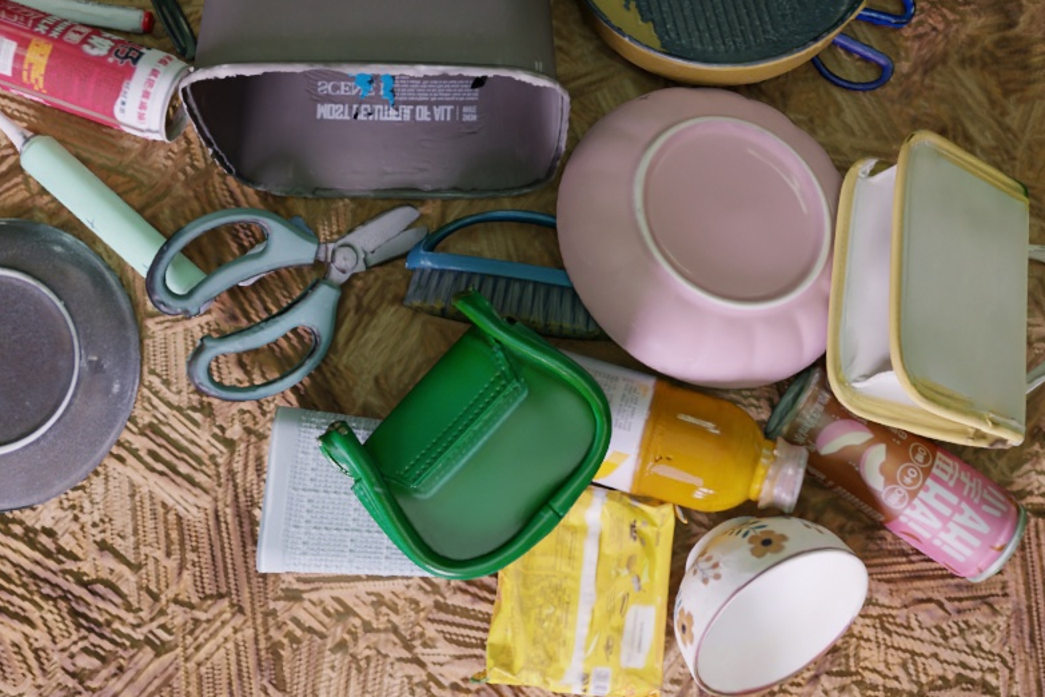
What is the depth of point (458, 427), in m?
0.597
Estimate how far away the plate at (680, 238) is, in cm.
71.4
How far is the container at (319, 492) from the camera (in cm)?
69.8
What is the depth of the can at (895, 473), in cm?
71.7
